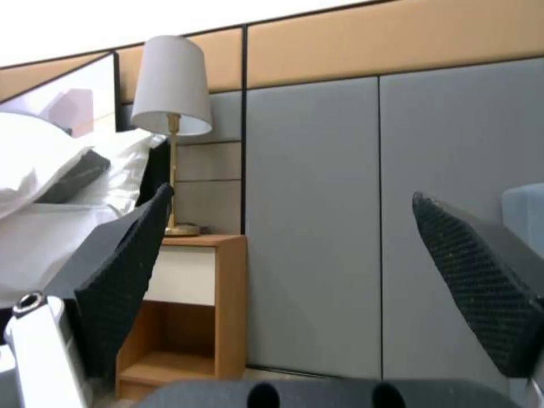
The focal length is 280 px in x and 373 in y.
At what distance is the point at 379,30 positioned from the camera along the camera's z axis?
1078 millimetres

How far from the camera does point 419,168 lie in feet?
3.424

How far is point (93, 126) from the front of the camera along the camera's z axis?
1.320 m

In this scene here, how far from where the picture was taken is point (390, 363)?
106.6 centimetres

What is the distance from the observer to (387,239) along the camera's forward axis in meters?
1.072

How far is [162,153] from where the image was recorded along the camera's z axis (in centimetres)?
128.3

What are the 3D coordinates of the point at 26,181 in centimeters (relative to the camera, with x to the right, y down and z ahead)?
(-64.0, -4.4, 70.2)

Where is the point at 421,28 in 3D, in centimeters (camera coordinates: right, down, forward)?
(56.1, -50.1, 104.3)

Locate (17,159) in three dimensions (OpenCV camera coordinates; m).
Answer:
(-0.669, -0.087, 0.708)

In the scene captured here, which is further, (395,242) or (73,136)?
(73,136)

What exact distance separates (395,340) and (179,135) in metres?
1.079

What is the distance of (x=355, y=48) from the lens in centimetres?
110.0

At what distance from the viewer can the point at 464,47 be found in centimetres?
100.6

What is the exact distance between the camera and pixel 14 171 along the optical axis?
68.0cm

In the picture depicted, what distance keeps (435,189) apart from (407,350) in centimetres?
47.1

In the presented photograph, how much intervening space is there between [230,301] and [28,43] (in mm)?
1690

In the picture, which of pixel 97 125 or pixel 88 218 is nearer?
pixel 88 218

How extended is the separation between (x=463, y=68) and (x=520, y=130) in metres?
0.249

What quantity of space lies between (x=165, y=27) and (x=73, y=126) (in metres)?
0.586

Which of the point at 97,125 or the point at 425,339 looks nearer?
the point at 425,339

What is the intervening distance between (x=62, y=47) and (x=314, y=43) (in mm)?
1410
